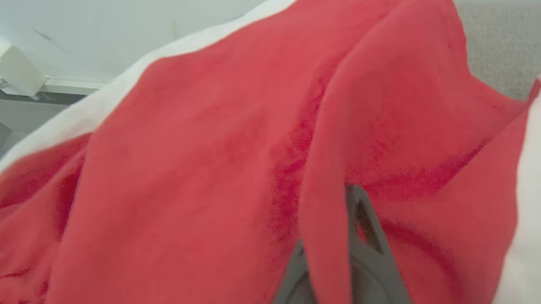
From where the picture was taken, pixel (23, 27) is about 624 millimetres away.
From the lens, pixel (64, 46) is about 629 millimetres away.
Of pixel (224, 8) and pixel (37, 65), the one with the larger depth is pixel (37, 65).
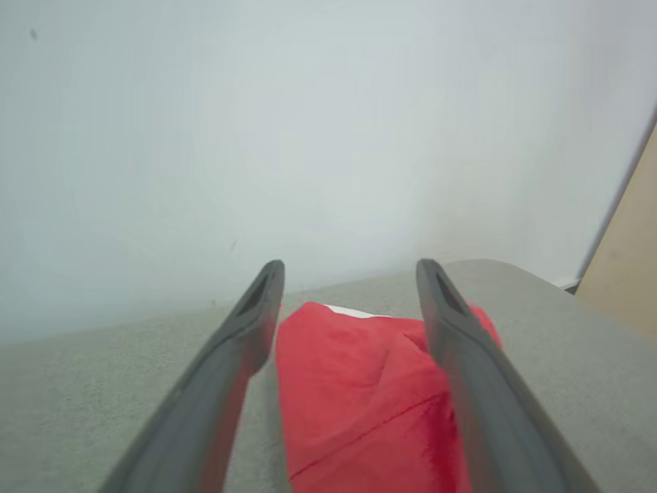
From where the picture was taken, pixel (448, 300) is about 87 millimetres away.
From the lens, pixel (246, 267) is about 530 millimetres away.
Of pixel (34, 442) and pixel (230, 121), the one with the larger depth is pixel (230, 121).
